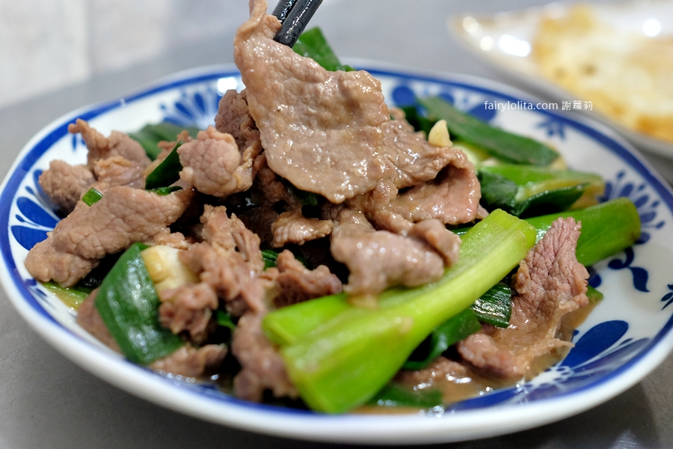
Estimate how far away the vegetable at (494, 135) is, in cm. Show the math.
Endpoints: (417, 100), (554, 161)
True span ≈ 6.2 cm
Span in pixels = √((554 − 417)² + (161 − 100)²) = 150 px
Focal length ≈ 650 px
Distance from the camera = focal length × true span / span in pixels = 650 × 6.2 / 150 = 26.9 cm
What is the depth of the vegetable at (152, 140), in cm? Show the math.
Endpoints: (147, 155), (197, 128)
True span ≈ 2.2 cm
Span in pixels = √((197 − 147)² + (155 − 128)²) = 57 px
Distance from the camera = focal length × true span / span in pixels = 650 × 2.2 / 57 = 25.1 cm
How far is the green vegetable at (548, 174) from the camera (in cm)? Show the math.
Endpoints: (479, 171), (604, 181)
True span ≈ 4.6 cm
Span in pixels = √((604 − 479)² + (181 − 171)²) = 125 px
Distance from the camera = focal length × true span / span in pixels = 650 × 4.6 / 125 = 23.9 cm
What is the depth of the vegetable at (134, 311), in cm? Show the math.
Endpoints: (126, 250), (165, 356)
True span ≈ 2.8 cm
Span in pixels = √((165 − 126)² + (356 − 250)²) = 113 px
Distance from the camera = focal length × true span / span in pixels = 650 × 2.8 / 113 = 16.1 cm
